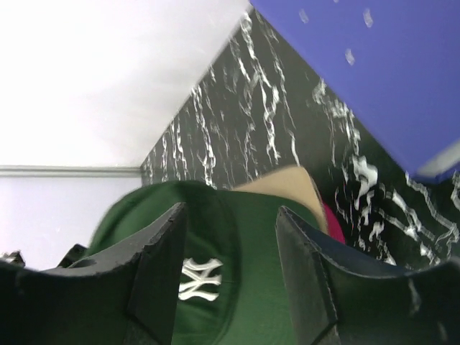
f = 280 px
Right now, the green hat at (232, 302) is 12.4 centimeters from the gripper tips.
